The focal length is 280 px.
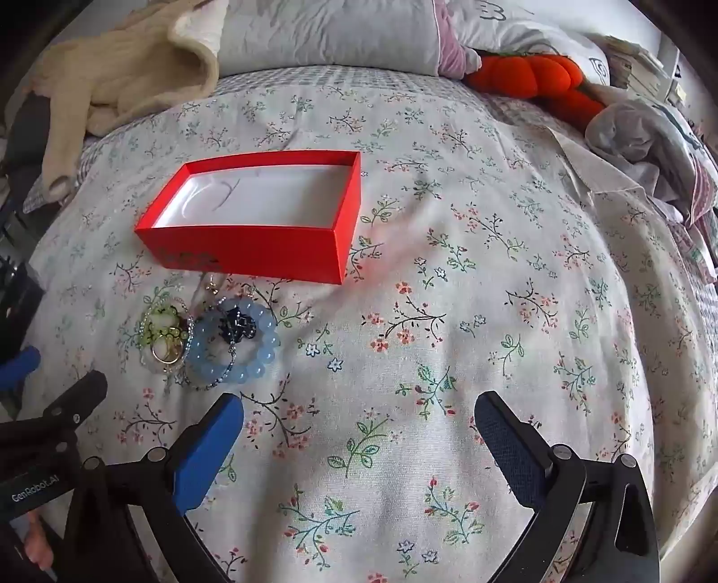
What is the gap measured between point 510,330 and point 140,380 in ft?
0.956

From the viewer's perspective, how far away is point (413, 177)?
0.873 feet

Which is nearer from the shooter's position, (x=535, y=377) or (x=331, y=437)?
(x=331, y=437)

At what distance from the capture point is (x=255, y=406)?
0.158 meters

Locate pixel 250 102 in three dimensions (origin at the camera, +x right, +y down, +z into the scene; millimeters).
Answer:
(-182, -352, 328)

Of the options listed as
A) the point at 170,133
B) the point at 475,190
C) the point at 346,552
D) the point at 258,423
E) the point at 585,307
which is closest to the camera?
the point at 346,552

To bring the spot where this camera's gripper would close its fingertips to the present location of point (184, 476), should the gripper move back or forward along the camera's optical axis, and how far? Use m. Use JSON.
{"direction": "back", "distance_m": 0.073}

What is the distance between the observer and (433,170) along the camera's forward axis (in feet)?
0.906

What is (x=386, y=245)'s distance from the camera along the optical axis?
0.224m

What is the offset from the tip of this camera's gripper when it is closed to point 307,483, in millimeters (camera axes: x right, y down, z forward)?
(-30, 55, 0)

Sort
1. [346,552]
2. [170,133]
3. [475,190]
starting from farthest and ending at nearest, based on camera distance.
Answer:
[170,133], [475,190], [346,552]

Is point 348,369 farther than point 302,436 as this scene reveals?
Yes

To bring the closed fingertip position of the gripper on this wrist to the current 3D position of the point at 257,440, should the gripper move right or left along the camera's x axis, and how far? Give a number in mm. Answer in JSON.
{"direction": "left", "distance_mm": 63}

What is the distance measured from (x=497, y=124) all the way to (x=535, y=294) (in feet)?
1.155

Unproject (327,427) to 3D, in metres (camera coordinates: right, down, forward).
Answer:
(-0.019, 0.065, 0.151)

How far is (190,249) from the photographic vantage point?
181mm

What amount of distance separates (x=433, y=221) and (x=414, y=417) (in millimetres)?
171

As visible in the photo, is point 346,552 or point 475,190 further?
point 475,190

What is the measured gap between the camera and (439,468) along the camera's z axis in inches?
5.64

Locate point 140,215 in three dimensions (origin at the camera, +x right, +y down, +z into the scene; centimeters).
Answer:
(-26.9, -12.3, 24.3)

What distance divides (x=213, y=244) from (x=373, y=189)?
0.527 feet

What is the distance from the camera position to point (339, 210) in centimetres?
15.7

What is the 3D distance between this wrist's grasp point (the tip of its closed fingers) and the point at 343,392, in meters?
0.040

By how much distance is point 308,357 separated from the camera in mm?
177

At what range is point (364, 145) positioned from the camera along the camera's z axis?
0.319 meters

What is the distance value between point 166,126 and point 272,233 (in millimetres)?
472

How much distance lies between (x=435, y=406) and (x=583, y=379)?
135 mm
